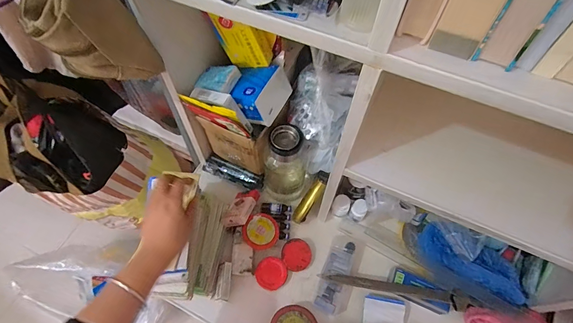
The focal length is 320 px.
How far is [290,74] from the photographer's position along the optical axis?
0.62 metres

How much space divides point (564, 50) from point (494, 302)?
479 millimetres

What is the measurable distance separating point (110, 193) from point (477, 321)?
72.0 centimetres

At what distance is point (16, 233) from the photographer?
148.4 cm

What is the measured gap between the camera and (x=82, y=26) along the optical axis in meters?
0.35

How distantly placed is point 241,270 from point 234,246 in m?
0.05

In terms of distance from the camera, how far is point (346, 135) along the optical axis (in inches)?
16.24

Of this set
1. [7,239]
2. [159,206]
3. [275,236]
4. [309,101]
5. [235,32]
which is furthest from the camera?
[7,239]

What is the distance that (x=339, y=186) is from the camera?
68.9 centimetres

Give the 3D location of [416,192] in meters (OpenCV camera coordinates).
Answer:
(0.249, 0.060, 0.603)

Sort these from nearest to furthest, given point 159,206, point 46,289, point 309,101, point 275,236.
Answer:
point 159,206, point 309,101, point 275,236, point 46,289

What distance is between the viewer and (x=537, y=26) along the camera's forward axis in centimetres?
24.4

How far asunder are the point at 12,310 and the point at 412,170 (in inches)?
61.28

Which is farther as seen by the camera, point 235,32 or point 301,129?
point 301,129

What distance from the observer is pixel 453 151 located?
56.5 centimetres

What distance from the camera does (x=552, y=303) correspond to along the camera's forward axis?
1.701 feet

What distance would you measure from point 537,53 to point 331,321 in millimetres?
529

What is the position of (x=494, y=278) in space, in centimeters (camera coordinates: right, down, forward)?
(37.6, 21.1, 56.9)

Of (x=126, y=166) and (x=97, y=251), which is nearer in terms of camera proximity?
(x=126, y=166)

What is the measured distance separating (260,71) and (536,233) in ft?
1.72

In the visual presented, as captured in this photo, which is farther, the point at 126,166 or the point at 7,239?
the point at 7,239

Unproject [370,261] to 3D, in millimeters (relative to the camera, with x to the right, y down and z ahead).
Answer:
(172, 204, 644)

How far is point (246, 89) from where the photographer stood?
53.2 centimetres
